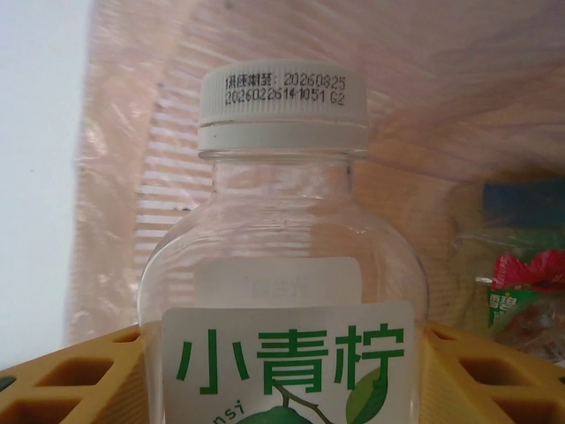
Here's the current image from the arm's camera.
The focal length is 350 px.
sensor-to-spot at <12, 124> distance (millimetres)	235
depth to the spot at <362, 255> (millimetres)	75
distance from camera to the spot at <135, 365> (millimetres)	69
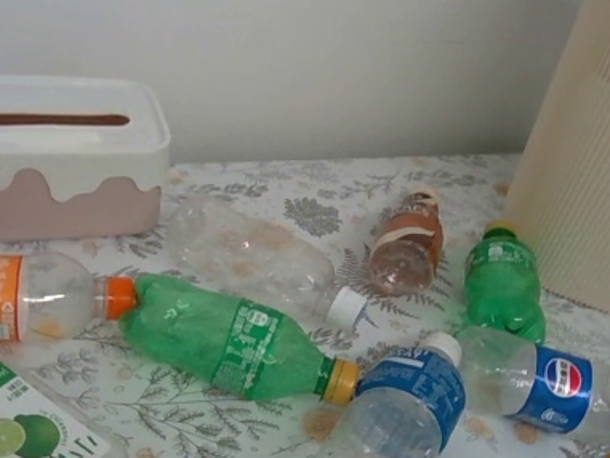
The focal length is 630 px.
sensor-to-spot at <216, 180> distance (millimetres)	637
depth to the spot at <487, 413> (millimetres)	458
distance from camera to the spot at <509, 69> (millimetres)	820
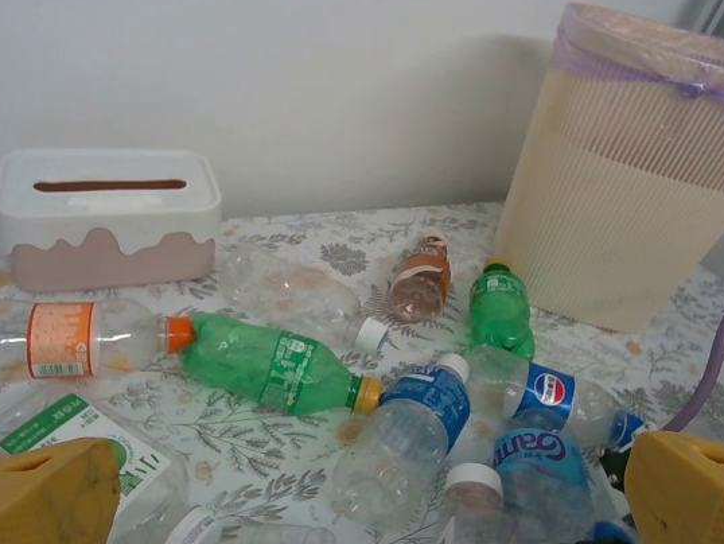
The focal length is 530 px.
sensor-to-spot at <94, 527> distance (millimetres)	88
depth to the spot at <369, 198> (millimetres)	791
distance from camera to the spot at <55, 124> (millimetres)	549
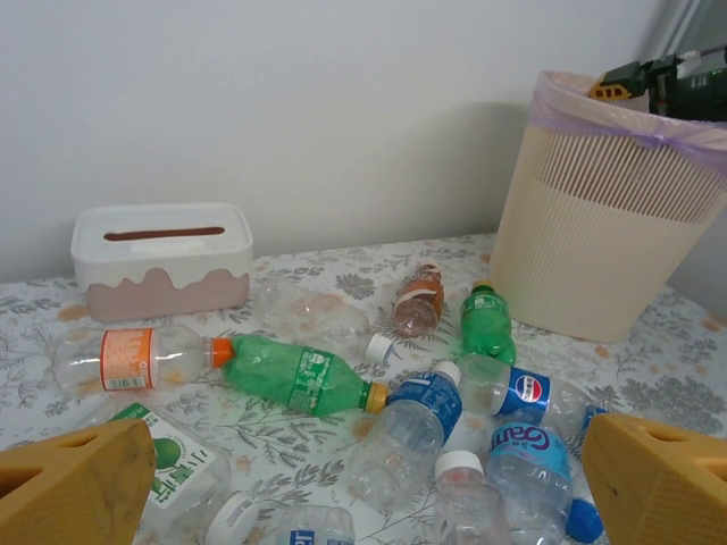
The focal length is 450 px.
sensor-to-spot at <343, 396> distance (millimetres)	426
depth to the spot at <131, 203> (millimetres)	600
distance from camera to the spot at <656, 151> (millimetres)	461
